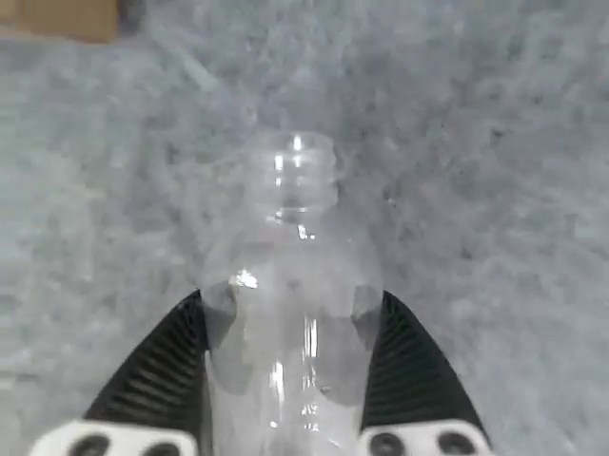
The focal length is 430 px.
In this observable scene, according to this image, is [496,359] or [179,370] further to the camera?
[496,359]

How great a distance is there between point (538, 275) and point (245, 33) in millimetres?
122

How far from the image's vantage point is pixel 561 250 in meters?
0.145

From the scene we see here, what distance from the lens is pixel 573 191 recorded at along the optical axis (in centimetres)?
13.8

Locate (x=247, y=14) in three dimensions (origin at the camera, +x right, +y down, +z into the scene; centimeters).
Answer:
(-1.8, -6.0, 12.0)

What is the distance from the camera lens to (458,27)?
0.123m

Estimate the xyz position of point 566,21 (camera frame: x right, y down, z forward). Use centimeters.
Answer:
(7.3, -6.0, 12.3)

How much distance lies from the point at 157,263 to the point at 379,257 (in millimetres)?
73

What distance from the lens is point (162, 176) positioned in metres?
0.132

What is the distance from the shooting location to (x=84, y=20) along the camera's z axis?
10.5 cm

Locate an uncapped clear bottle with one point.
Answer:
[290, 190]

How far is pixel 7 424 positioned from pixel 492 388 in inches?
7.16

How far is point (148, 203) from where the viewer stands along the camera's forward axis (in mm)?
135

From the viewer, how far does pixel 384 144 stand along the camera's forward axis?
0.132 meters

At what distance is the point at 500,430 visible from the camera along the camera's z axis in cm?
16.7

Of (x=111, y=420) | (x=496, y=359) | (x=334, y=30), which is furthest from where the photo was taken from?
(x=496, y=359)

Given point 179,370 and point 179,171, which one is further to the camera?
point 179,171

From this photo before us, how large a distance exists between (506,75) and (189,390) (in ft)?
0.396
